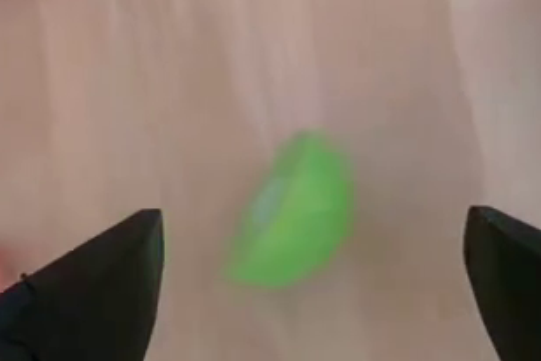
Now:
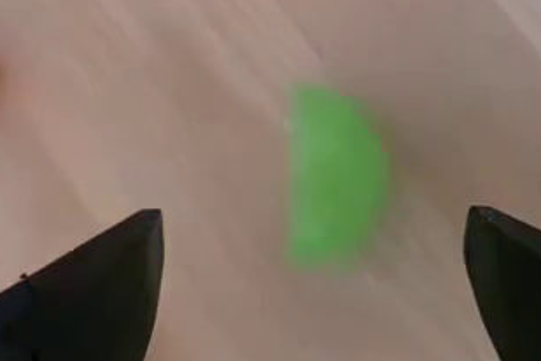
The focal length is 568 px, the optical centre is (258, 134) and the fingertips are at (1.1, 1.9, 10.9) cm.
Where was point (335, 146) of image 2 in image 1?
[318, 203]
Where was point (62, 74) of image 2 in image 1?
[94, 0]
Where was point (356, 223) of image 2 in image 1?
[303, 267]
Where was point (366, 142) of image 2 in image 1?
[341, 205]
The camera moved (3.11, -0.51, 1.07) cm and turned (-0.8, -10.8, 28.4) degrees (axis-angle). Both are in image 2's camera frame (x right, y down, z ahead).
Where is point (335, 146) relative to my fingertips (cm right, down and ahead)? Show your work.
In image 1: (318, 203)
Lens distortion: small
Without the rotation = (318, 203) rotated by (0.8, 10.8, -28.4) degrees = (451, 133)
Shift in x = 451 − 335 = 116 px
Pixels from centre = 451 − 258 = 193 px
Depth = (focal length × move right − pixels from centre × move ahead) ÷ shift = (568 × 3.11 − 193 × 1.07) ÷ 116 = (1766.48 − 206.51) ÷ 116 = 1559.97 ÷ 116 = 13.4 cm
Right of the camera = (x − centre x) × depth ÷ focal length = (335 − 258) × 13.4 ÷ 568 = 1.8 cm
Down from the camera = (y − centre y) × depth ÷ focal length = (146 − 134) × 13.4 ÷ 568 = 0.3 cm
From the fingertips = (right, down, depth) − fingertips = (1.8, 0.3, 13.4) − (1.1, 1.9, 10.9) = (0.7, -1.6, 2.5) cm
Would the fingertips close on that exact spot? no
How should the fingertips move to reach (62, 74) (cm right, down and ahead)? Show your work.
In image 1: (94, 0)
Lens distortion: small
Without the rotation = (94, 0) rotated by (0.8, 10.8, -28.4) degrees = (158, 63)
Shift in x = 158 − 62 = 96 px
Pixels from centre = 158 − 258 = -100 px
Depth = (focal length × move right − pixels from centre × move ahead) ÷ shift = (568 × 3.11 − (-100) × 1.07) ÷ 96 = (1766.48 − (-107)) ÷ 96 = 1873.48 ÷ 96 = 19.5 cm
Right of the camera = (x − centre x) × depth ÷ focal length = (62 − 258) × 19.5 ÷ 568 = -6.7 cm
Down from the camera = (y − centre y) × depth ÷ focal length = (74 − 134) × 19.5 ÷ 568 = -2.1 cm
From the fingertips = (right, down, depth) − fingertips = (-6.7, -2.1, 19.5) − (1.1, 1.9, 10.9) = (-7.8, -4.0, 8.6) cm
Would the fingertips close on that exact spot? no
